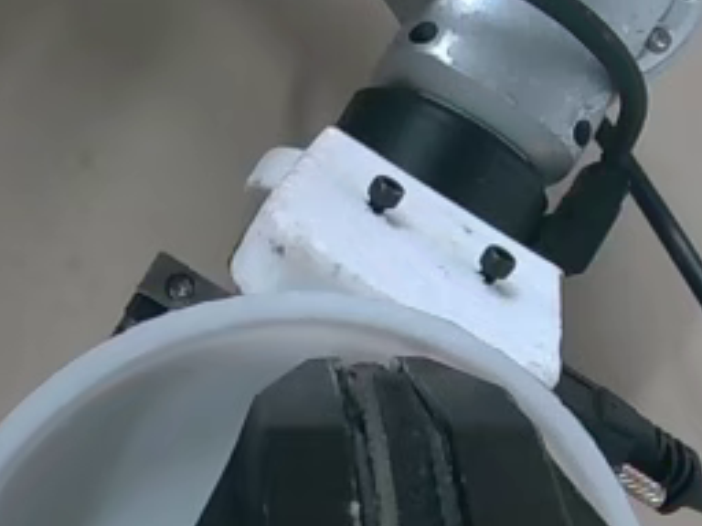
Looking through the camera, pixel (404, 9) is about 9 inches away.
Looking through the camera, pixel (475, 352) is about 4 inches away.
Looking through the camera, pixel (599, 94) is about 8 inches away.
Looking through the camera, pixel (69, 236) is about 10 inches away.
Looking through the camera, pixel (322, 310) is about 4 inches away.
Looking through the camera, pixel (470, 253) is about 7 inches away.
